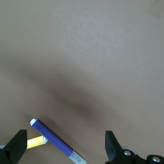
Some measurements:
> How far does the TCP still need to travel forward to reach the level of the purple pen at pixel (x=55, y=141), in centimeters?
about 7.7 centimeters
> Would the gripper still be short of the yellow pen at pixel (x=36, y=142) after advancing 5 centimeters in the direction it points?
yes
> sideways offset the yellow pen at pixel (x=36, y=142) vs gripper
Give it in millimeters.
63 millimeters to the left
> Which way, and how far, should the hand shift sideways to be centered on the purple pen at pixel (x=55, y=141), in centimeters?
2.7 centimeters to the left
